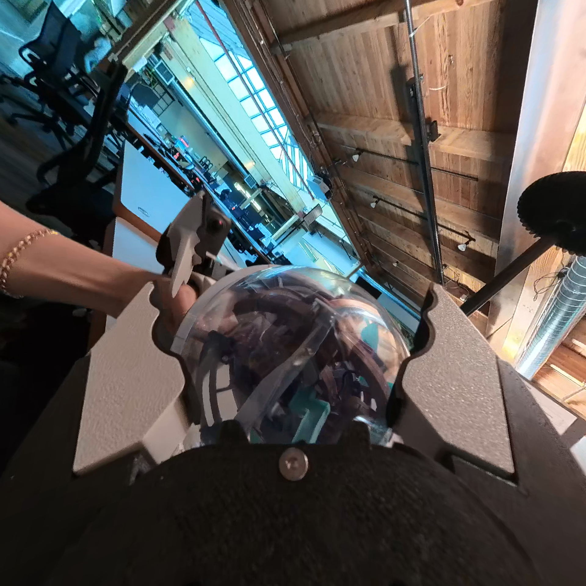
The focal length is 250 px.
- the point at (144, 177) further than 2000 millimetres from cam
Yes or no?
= no
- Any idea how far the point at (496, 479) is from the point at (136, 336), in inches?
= 4.1
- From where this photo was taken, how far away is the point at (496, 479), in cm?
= 5.1
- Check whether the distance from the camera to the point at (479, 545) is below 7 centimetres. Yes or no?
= yes
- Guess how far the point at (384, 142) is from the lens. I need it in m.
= 4.066
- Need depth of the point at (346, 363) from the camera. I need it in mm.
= 135
